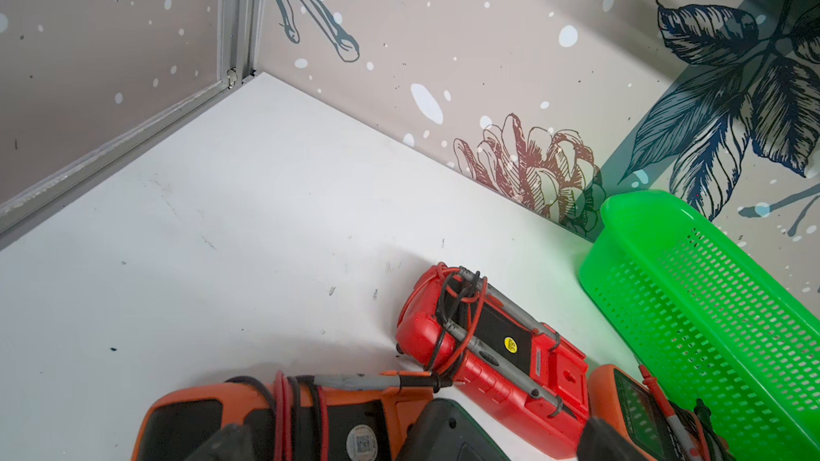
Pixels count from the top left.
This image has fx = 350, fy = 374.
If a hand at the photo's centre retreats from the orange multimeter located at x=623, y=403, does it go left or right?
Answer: Left
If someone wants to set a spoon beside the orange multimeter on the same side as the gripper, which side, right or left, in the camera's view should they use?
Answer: Left
